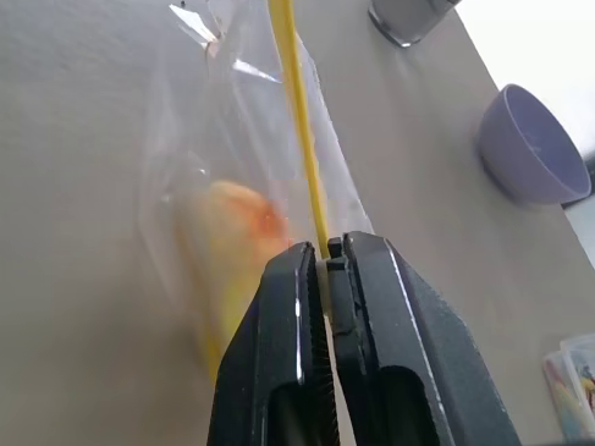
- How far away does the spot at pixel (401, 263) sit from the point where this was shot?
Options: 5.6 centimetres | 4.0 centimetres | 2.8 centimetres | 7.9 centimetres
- 7.9 centimetres
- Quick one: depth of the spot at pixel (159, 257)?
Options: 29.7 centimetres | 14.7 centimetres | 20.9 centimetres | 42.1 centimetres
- 20.9 centimetres
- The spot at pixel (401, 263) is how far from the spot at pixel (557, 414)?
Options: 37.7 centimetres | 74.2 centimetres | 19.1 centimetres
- 37.7 centimetres
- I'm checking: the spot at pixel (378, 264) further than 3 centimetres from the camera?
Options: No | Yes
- Yes
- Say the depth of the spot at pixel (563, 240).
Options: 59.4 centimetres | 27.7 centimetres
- 59.4 centimetres
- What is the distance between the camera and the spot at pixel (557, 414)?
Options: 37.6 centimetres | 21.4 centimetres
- 37.6 centimetres
